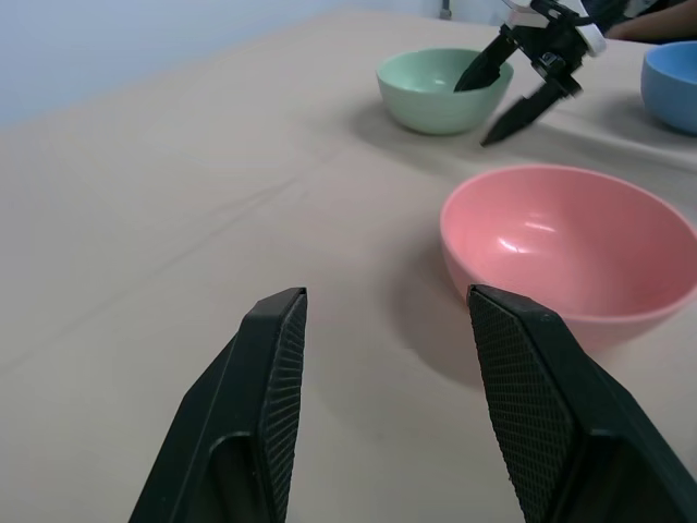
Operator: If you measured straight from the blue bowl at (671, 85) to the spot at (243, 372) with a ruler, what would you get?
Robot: Approximately 18.0 inches
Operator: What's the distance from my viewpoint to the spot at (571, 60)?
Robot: Approximately 13.0 inches
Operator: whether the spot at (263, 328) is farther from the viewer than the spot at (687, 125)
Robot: No
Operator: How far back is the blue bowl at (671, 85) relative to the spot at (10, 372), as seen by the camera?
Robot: Approximately 5.0 inches
